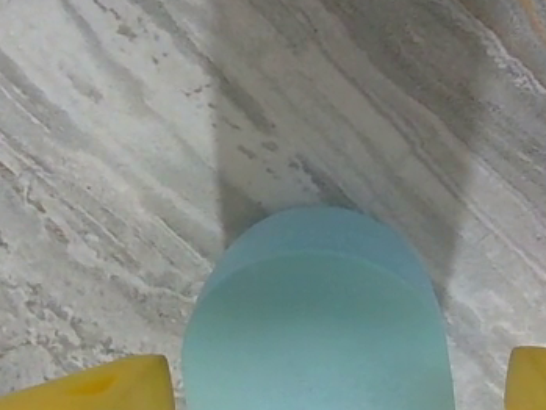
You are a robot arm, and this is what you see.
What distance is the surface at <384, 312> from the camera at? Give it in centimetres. The surface at <384, 312> sits about 8.6 centimetres away.
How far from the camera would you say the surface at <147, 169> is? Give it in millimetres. It's roughly 109 millimetres from the lens.
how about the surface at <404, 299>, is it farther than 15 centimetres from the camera no
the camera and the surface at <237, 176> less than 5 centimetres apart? no
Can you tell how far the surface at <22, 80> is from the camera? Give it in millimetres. Roughly 106 millimetres.
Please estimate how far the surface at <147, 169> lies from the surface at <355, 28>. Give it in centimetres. roughly 4.3 centimetres
